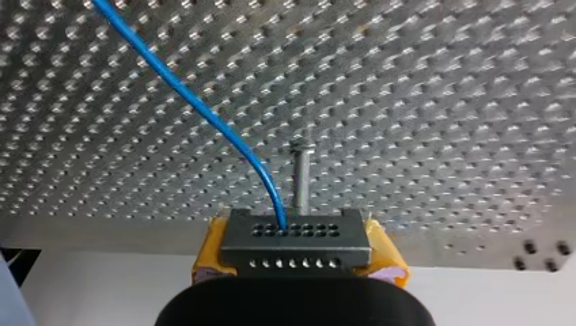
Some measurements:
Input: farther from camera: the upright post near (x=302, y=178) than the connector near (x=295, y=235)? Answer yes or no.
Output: yes
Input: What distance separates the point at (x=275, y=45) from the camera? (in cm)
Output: The range from the camera to the point at (x=275, y=45) is 25.7cm.
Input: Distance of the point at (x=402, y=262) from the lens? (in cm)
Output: The distance between the lens and the point at (x=402, y=262) is 11.7cm.
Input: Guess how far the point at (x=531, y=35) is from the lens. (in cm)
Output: The point at (x=531, y=35) lies at roughly 24.0cm from the camera.
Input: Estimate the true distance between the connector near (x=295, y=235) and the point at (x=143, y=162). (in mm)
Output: Between the connector near (x=295, y=235) and the point at (x=143, y=162), the distance is 257mm.
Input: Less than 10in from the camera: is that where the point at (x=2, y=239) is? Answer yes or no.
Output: no
